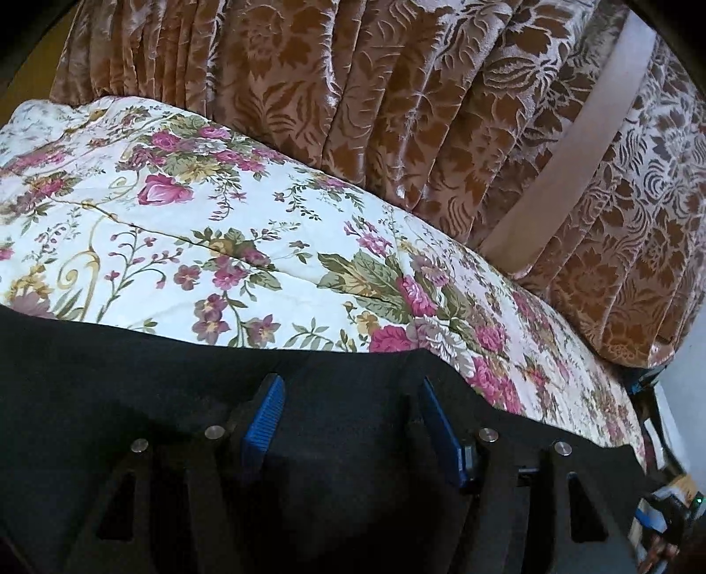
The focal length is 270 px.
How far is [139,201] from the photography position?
0.16 m

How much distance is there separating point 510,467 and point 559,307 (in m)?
0.76

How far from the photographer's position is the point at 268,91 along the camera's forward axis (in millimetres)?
297

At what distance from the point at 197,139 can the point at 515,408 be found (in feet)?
1.63

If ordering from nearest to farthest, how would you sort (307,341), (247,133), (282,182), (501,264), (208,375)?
(208,375) → (307,341) → (282,182) → (247,133) → (501,264)

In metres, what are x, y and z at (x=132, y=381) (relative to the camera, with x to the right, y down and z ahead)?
(-0.094, 0.032, 0.085)

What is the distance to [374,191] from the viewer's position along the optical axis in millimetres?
441

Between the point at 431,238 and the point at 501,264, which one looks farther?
the point at 501,264

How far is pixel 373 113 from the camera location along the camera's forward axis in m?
0.33

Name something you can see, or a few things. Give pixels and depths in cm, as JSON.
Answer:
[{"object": "pants", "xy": [133, 397], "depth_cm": 8.1}, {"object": "floral bedspread", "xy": [264, 246], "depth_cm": 18.9}]

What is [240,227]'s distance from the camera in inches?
7.54

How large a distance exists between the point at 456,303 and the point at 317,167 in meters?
0.31

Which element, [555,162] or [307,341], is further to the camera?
[555,162]

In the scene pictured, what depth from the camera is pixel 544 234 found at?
38.6 centimetres

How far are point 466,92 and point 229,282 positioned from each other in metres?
0.40

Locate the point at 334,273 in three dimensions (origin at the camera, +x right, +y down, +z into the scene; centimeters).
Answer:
(-1.2, -2.5, 19.8)

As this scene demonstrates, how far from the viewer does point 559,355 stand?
392 millimetres

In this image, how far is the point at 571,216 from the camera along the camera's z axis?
1.268 ft
